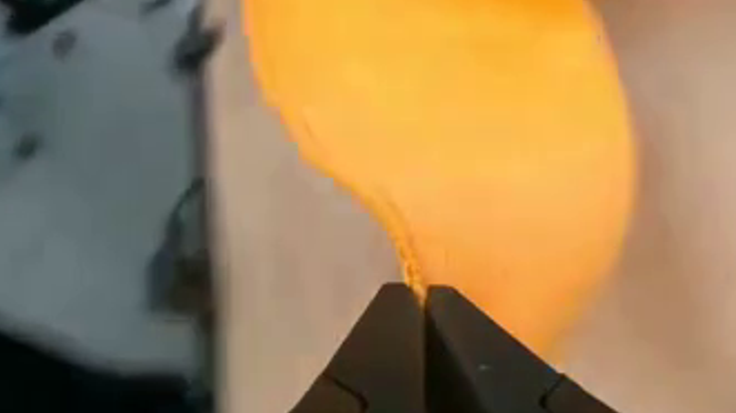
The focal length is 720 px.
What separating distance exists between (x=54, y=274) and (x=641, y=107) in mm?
1852

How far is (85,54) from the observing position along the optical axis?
7.621ft

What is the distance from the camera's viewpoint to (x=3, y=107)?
2.431 metres

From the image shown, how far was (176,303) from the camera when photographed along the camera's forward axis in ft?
1.746

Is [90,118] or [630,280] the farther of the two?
[90,118]

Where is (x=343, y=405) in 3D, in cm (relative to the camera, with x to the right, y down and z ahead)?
(-0.2, 1.9, 6.9)

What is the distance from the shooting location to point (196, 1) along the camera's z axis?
73.5cm

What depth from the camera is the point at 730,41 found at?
0.450 m

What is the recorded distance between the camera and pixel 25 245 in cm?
209.1

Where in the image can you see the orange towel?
(425, 54)

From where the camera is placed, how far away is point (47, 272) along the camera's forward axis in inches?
78.63

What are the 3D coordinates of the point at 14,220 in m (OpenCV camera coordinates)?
(-1.066, 0.043, 2.165)

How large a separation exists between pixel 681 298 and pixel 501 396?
378 mm

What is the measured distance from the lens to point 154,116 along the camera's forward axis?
203.7 centimetres

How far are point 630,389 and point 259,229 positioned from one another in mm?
306

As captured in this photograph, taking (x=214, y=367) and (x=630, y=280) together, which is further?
(x=214, y=367)

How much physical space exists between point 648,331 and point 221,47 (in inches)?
18.47
